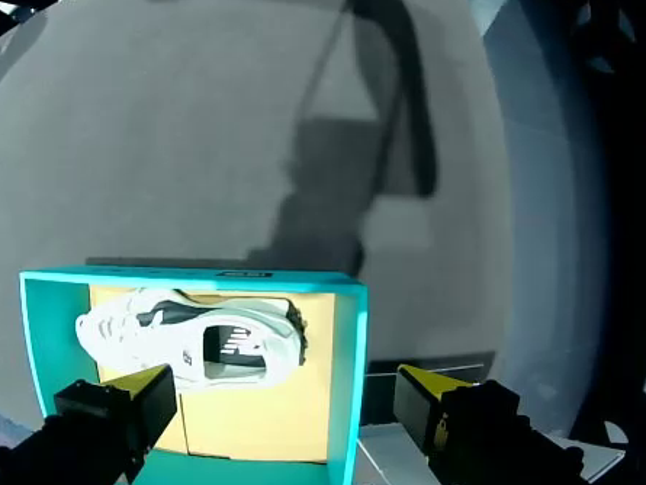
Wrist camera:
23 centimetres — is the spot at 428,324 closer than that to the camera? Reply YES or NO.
NO
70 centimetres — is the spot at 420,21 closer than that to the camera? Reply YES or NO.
YES
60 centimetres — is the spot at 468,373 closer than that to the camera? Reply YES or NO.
YES
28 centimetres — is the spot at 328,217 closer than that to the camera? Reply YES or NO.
NO
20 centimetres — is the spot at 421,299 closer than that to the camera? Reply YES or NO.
NO
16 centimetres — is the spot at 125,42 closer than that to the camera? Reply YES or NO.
NO
